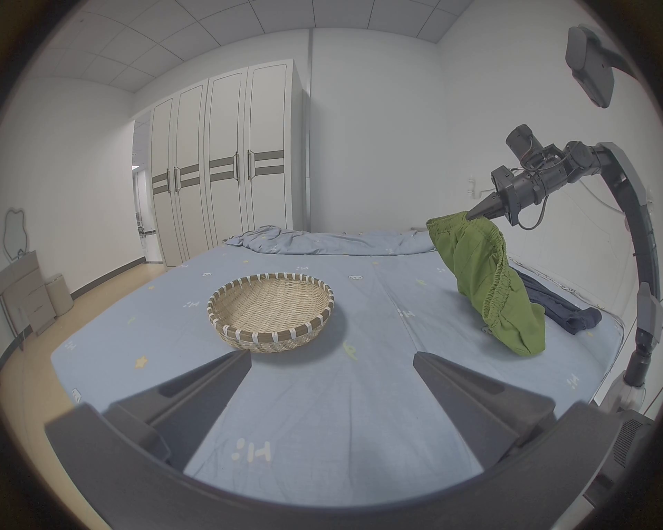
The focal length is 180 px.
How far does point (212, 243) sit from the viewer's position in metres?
1.458

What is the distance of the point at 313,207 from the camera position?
1.853m

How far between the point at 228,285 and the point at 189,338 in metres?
0.161

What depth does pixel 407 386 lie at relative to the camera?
0.811 ft

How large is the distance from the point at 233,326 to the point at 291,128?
1.467 metres

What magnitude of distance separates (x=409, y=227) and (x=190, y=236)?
227.7 cm

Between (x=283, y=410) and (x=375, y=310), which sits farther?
(x=375, y=310)

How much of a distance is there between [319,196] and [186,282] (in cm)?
152.7

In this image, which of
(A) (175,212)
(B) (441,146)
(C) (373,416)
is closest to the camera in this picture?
(C) (373,416)

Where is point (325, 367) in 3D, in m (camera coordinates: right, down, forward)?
(-0.016, 0.182, 0.292)

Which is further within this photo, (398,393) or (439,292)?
(439,292)

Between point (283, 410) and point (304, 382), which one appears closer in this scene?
point (283, 410)

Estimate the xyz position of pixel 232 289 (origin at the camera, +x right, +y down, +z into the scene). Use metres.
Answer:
(-0.262, 0.062, 0.417)

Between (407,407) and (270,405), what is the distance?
0.672 ft

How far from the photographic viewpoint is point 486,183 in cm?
106.0

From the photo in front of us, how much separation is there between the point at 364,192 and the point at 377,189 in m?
0.145

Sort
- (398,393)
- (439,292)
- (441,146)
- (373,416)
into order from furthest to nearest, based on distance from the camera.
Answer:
(441,146) > (439,292) > (398,393) > (373,416)

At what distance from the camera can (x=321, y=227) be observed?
75.77 inches

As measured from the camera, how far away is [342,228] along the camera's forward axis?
1.923 meters

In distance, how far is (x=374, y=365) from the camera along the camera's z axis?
0.294m

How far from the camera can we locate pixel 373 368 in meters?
0.288

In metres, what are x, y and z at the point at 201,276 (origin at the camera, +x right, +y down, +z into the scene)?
(-0.550, 0.048, 0.634)

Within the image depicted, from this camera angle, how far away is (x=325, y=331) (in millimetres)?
381
